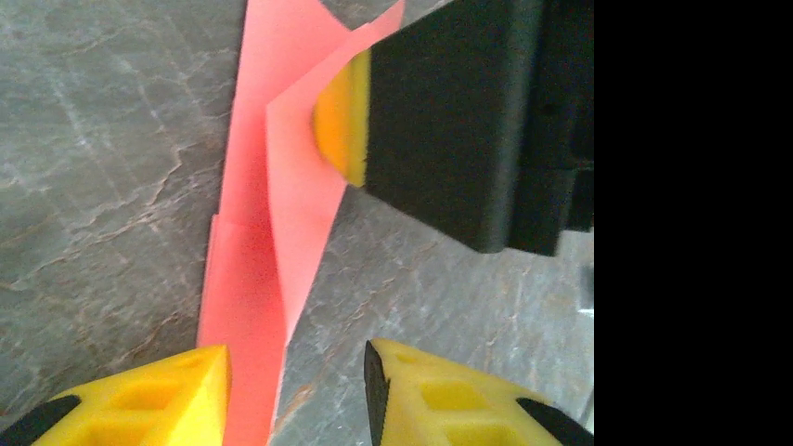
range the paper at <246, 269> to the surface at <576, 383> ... 15 inches
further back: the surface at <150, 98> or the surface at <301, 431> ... the surface at <301, 431>
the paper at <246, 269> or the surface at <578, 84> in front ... the surface at <578, 84>
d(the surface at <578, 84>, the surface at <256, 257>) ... 4 inches
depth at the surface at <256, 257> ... 5 inches
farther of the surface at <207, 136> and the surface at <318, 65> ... the surface at <318, 65>
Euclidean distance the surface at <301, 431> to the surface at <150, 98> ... 5 inches
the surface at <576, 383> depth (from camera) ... 14 inches
